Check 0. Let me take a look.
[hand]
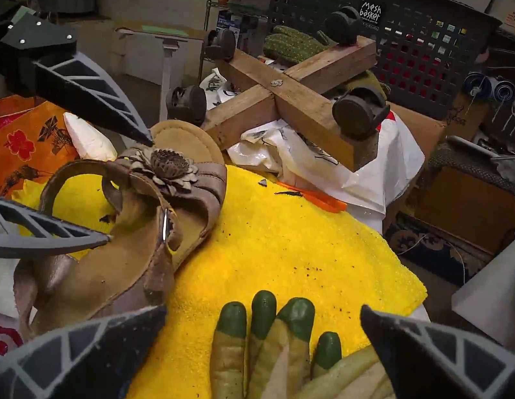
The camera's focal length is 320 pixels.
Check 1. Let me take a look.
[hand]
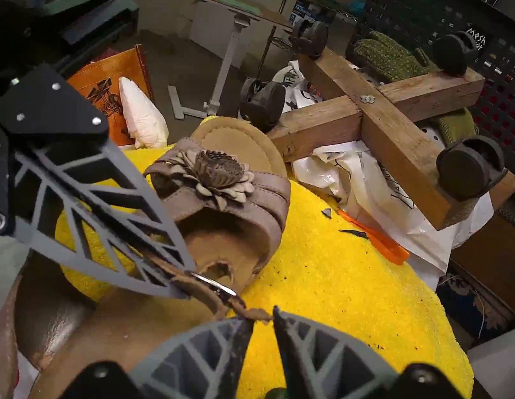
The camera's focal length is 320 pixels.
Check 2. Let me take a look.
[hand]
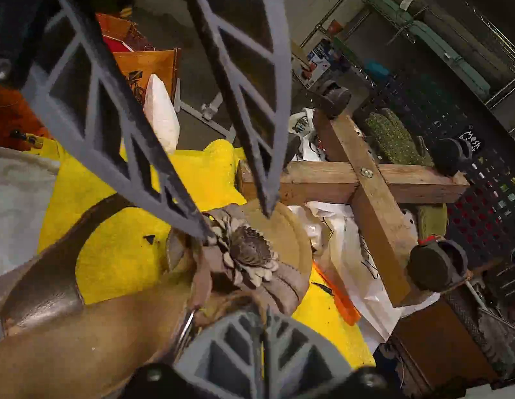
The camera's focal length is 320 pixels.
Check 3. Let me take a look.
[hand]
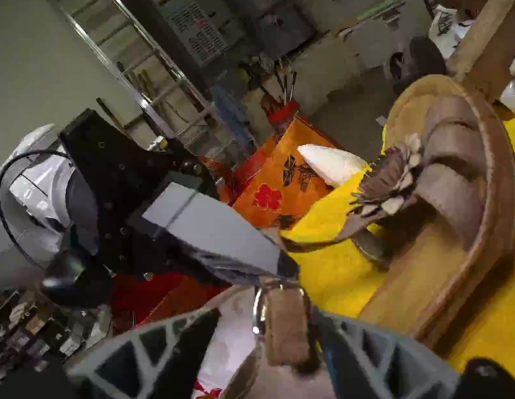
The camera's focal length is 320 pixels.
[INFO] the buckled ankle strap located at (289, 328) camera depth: 109 mm.
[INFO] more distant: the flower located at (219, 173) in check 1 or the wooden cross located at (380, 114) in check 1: The wooden cross.
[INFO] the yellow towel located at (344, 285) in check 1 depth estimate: 254 mm.
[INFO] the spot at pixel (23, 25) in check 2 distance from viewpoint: 66 mm.
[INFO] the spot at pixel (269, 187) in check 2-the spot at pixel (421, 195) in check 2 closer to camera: The spot at pixel (269, 187) in check 2.
